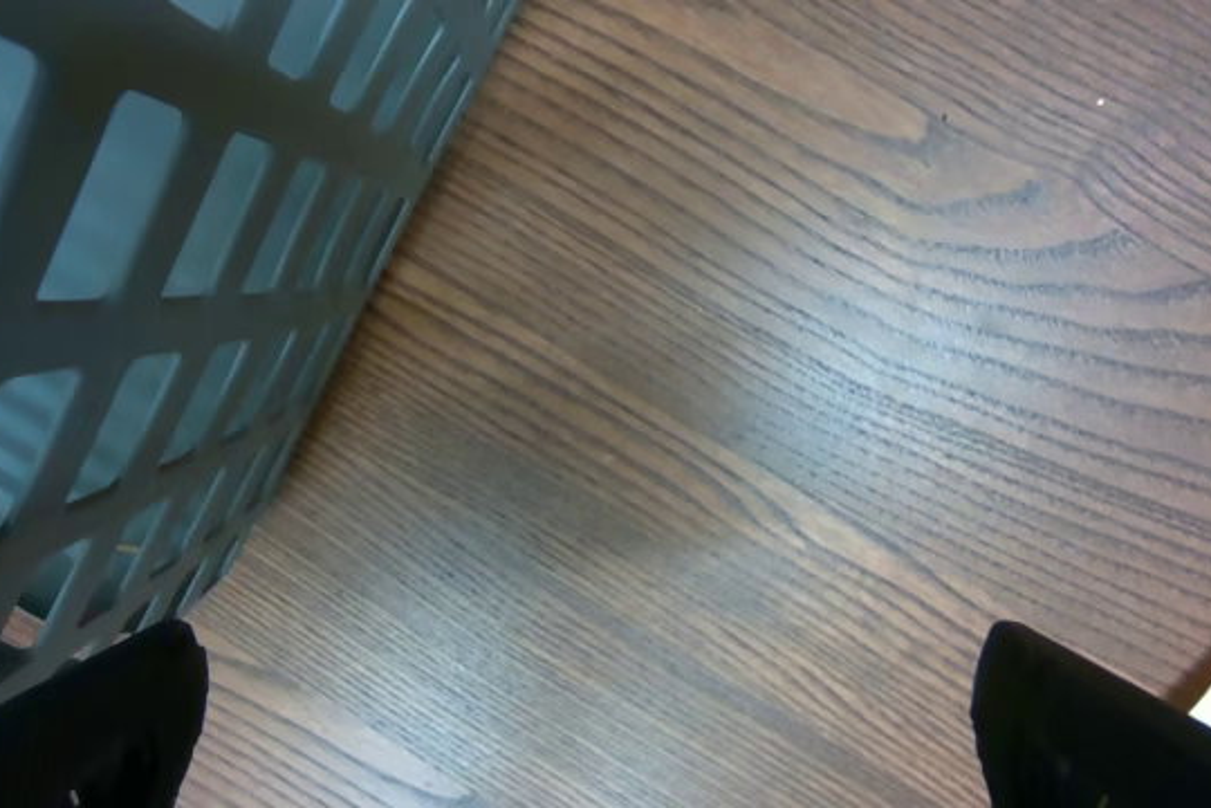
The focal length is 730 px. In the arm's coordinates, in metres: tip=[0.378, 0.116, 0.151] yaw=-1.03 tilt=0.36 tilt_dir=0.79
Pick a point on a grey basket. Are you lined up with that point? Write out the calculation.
Grey basket: at (185, 310)
Going straight down, the gripper lands at: (618, 455)
Offset right in the picture ~ -0.065 m
Offset up in the picture ~ 0.046 m
Picture right, in the arm's axes = (cos(yaw), sin(yaw)) = (cos(-1.03), sin(-1.03)) = (0.515, -0.857)
Picture up, in the arm's axes = (-sin(yaw), cos(yaw)) = (0.857, 0.515)
Move = offset right * picture right + offset up * picture up = -0.065 * (0.515, -0.857) + 0.046 * (0.857, 0.515) = (0.006, 0.079) m
Target = tip + move = (0.378, 0.116) + (0.006, 0.079) = (0.384, 0.195) m
Length of the move = sqrt(0.006**2 + 0.079**2) = 0.079 m
Lined up (within 0.02 m)? 0.079 >= 0.02, so no
